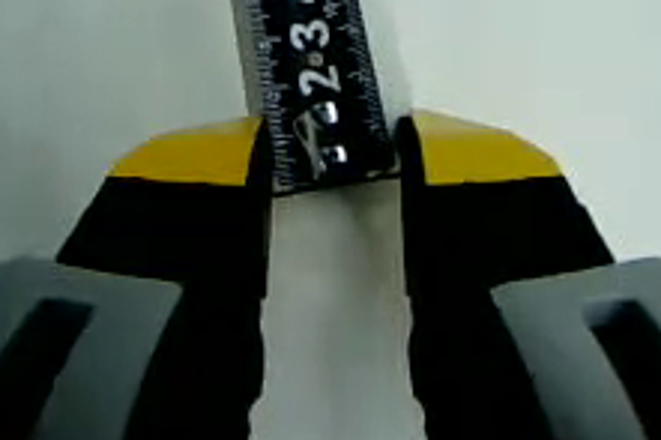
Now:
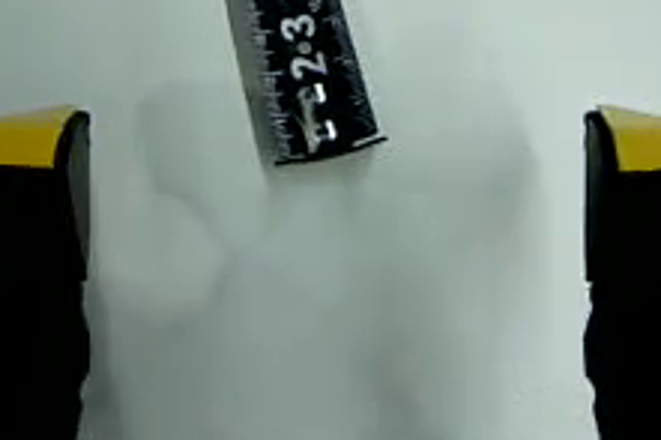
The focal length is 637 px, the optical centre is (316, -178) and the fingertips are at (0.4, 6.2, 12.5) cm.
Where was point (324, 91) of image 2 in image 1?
[335, 110]
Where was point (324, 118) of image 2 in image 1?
[333, 142]
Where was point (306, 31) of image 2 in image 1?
[319, 39]
